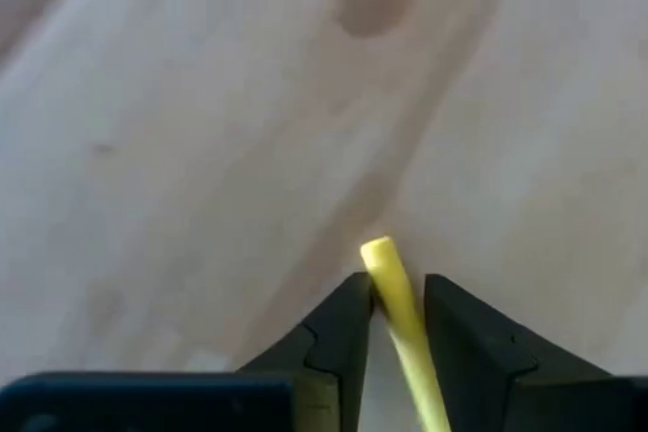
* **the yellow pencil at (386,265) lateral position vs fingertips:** left: 0.2 inches
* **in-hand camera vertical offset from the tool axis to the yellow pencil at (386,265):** up: 0.5 inches
